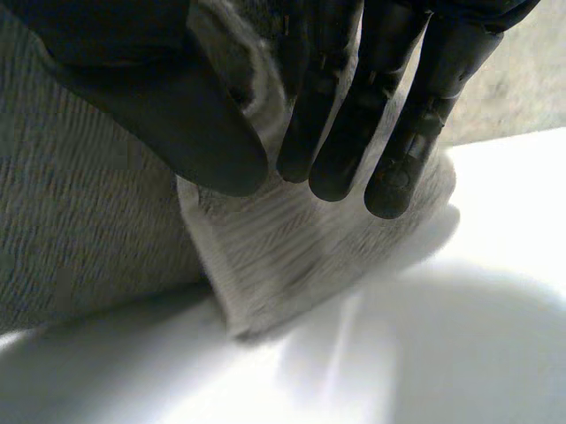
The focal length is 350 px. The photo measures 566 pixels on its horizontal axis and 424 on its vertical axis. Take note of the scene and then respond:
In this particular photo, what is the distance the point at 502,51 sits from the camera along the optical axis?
19.15 inches

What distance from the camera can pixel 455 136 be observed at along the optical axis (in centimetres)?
54.2

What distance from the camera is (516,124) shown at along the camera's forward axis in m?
0.51

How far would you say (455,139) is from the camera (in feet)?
1.78

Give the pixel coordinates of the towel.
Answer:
(291, 238)

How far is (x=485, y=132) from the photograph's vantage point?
0.53m

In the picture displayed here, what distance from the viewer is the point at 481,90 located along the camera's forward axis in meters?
0.51

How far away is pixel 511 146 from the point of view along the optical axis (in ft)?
1.42

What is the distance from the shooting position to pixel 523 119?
0.50 m
